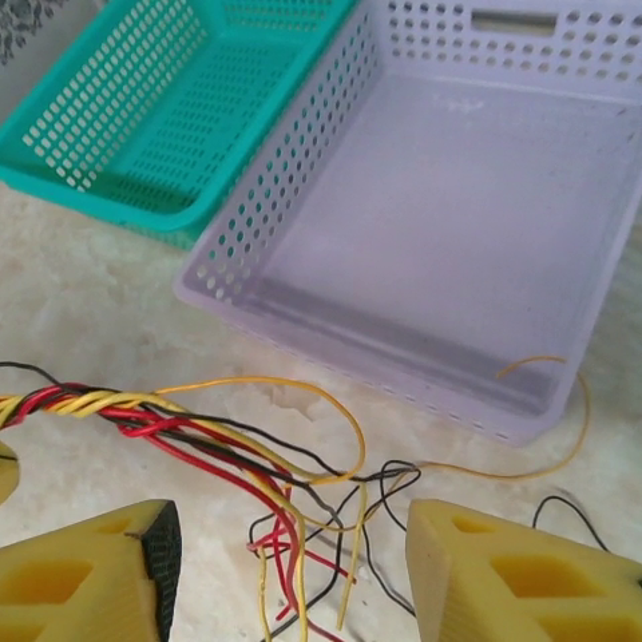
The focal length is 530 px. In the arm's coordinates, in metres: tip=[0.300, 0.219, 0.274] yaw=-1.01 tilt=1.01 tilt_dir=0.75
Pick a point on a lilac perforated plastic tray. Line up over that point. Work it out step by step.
Lilac perforated plastic tray: at (420, 234)
Where the gripper would land: (415, 599)
Offset right in the picture ≈ 0.037 m
Offset up in the picture ≈ 0.260 m
Picture right, in the arm's axes = (cos(yaw), sin(yaw)) = (cos(-1.01), sin(-1.01)) = (0.532, -0.847)
Picture up, in the arm's axes = (-sin(yaw), cos(yaw)) = (0.847, 0.532)
Move = offset right × picture right + offset up × picture up = 0.037 × (0.532, -0.847) + 0.260 × (0.847, 0.532) = (0.240, 0.107) m
New position = tip + move = (0.300, 0.219) + (0.240, 0.107) = (0.540, 0.326) m
Distance to move = √(0.240² + 0.107²) = 0.263 m
Lined up already (within 0.02 m)? 0.263 ≥ 0.02, so no
